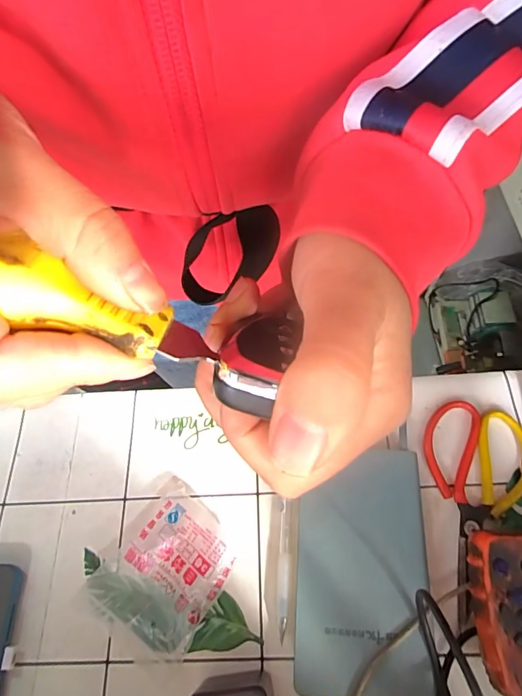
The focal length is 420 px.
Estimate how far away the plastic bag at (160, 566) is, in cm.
33.3
